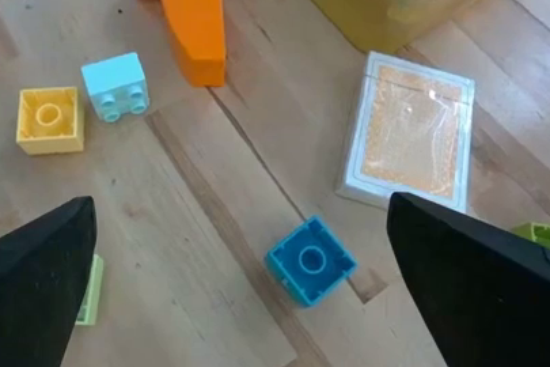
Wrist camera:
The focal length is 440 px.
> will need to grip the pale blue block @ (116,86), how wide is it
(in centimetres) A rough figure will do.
3 cm.
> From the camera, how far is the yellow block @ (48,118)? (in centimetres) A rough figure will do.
25 cm.
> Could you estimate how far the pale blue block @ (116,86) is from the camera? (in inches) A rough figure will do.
9 in.
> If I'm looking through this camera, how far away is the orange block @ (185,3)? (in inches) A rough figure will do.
10 in.
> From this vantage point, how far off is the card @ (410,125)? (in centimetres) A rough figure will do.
25 cm.
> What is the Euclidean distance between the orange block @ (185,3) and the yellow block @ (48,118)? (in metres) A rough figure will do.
0.10 m.
